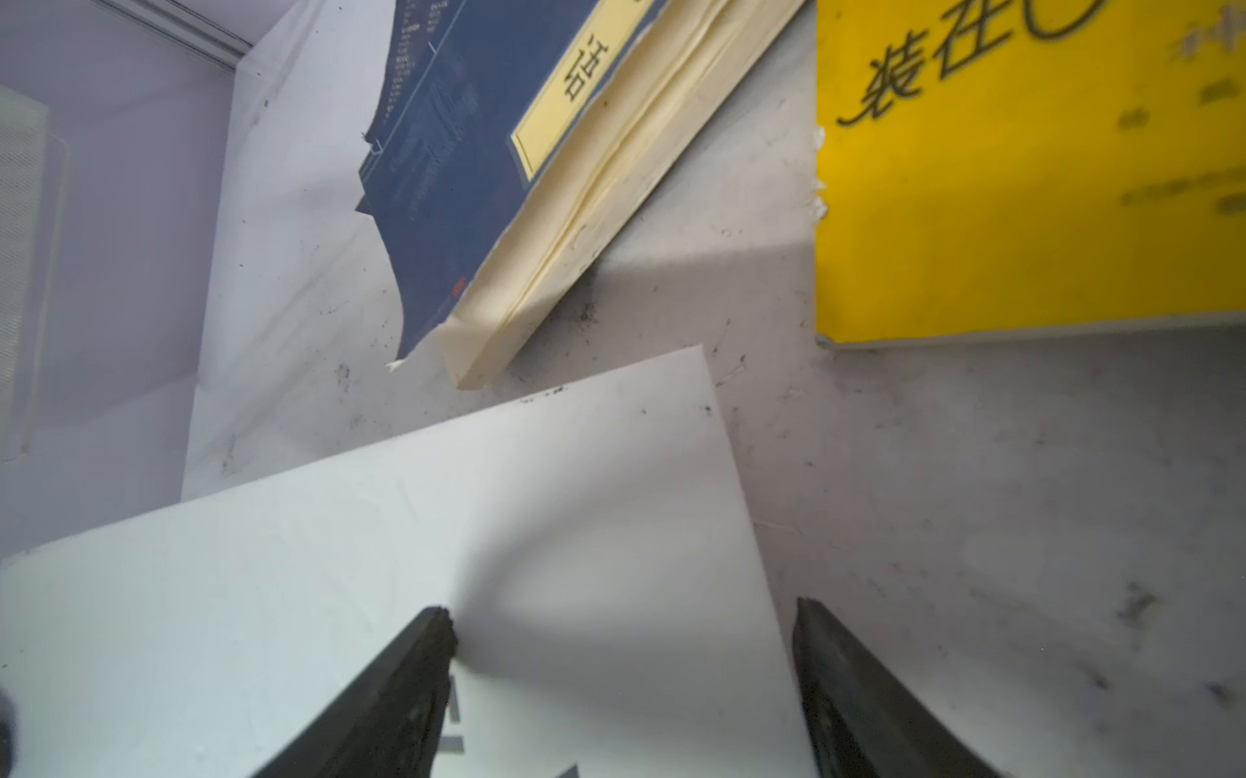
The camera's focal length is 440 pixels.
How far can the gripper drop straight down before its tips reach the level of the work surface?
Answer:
approx. 50 millimetres
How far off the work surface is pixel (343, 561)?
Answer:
approx. 77 millimetres
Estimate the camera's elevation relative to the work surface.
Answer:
approx. 130 millimetres
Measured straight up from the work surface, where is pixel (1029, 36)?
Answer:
approx. 21 millimetres
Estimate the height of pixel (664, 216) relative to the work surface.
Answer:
approx. 0 millimetres
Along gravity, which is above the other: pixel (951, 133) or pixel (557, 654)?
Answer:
pixel (557, 654)
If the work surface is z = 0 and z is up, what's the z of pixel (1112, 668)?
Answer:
approx. 0 millimetres
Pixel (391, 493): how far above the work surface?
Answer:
approx. 72 millimetres
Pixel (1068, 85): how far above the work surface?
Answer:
approx. 23 millimetres
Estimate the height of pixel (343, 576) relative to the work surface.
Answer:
approx. 77 millimetres
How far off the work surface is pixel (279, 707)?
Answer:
approx. 83 millimetres
